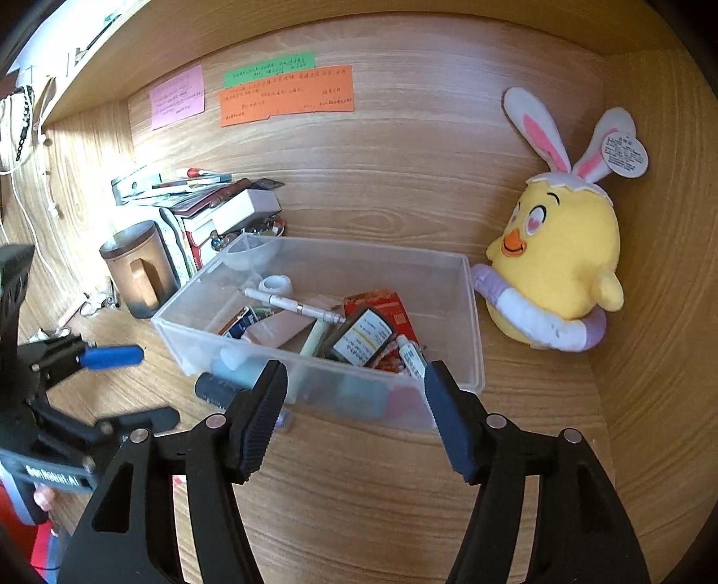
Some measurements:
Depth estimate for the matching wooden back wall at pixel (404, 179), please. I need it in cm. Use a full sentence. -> In camera coordinates, the matching wooden back wall at pixel (404, 179) has a depth of 32.2 cm.
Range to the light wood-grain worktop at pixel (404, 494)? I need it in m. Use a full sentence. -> The light wood-grain worktop at pixel (404, 494) sits 0.156 m from the camera.
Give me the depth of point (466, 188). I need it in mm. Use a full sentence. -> The z-distance from the camera to point (466, 188) is 304 mm.
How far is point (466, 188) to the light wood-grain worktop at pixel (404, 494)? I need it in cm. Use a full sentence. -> The distance from point (466, 188) to the light wood-grain worktop at pixel (404, 494) is 32.7 cm.
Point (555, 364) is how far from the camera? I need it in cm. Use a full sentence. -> The estimated depth of point (555, 364) from the camera is 23.2 cm.
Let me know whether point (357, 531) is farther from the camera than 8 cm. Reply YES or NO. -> YES.
